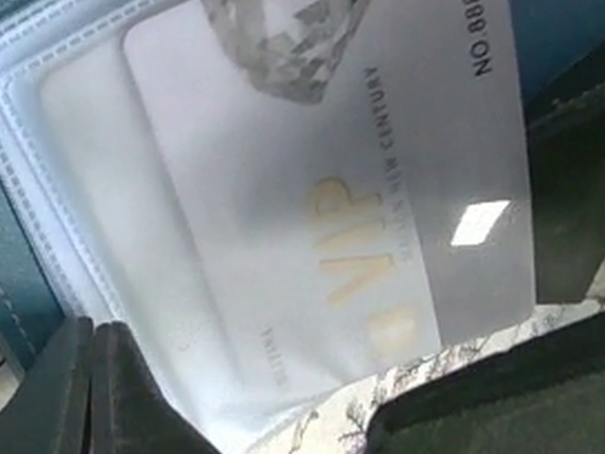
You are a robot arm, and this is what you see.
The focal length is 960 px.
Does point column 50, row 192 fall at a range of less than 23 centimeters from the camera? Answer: Yes.
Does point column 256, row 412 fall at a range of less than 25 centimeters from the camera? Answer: Yes.
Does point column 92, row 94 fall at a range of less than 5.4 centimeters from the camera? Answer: No.
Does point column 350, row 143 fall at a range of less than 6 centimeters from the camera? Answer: No.
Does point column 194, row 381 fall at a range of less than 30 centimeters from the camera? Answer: Yes.
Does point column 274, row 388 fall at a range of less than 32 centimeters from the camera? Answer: Yes.
